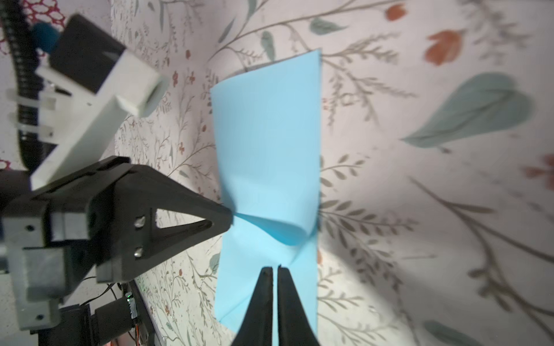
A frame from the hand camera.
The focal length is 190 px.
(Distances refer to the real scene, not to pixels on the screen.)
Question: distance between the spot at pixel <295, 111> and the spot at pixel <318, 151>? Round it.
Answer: 1 inch

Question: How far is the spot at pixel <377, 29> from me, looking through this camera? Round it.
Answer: 3 inches

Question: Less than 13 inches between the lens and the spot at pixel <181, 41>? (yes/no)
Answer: yes

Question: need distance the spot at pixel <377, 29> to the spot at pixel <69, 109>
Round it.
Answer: 7 inches

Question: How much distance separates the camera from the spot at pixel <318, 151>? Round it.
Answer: 4 inches

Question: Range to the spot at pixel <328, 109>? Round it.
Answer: 4 inches

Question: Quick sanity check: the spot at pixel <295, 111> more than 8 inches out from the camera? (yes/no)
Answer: no

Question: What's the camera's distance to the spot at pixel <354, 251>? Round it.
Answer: 4 inches

